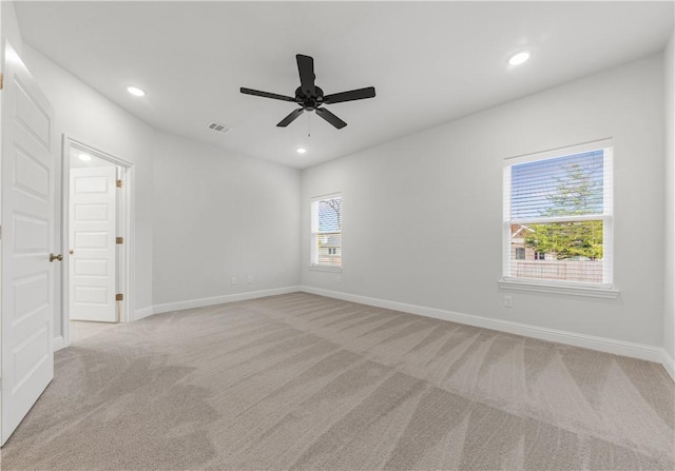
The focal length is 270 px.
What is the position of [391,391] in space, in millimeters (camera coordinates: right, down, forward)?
(393, 1129, 1922)

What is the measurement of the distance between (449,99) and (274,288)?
450cm

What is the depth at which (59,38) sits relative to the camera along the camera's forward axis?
7.38 ft

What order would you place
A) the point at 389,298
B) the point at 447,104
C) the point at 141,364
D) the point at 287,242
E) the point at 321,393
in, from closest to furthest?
the point at 321,393
the point at 141,364
the point at 447,104
the point at 389,298
the point at 287,242

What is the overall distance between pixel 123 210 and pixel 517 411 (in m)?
4.75

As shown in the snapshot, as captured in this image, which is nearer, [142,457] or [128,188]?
[142,457]

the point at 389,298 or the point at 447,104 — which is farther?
the point at 389,298

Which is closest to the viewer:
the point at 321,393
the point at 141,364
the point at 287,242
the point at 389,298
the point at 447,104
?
the point at 321,393

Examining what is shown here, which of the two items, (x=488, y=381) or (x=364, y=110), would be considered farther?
(x=364, y=110)

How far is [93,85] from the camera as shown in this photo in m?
2.92

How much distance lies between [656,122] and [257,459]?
4079mm

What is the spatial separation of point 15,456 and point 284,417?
1294mm

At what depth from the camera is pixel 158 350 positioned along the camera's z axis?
8.67 feet

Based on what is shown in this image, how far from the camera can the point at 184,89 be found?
117 inches

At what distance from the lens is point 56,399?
1.79 m

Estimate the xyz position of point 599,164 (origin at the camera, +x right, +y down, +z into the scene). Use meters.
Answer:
(2.69, -0.73, 2.73)

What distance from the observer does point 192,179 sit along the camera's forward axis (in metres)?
4.43

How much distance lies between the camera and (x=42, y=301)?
6.31 ft

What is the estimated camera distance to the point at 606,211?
8.77 ft

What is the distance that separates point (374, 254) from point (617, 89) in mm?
3431

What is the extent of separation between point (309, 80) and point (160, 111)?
2.38 m

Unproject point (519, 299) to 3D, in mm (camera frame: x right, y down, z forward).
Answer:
(2141, 757, 3127)

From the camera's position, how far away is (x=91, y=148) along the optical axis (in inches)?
119
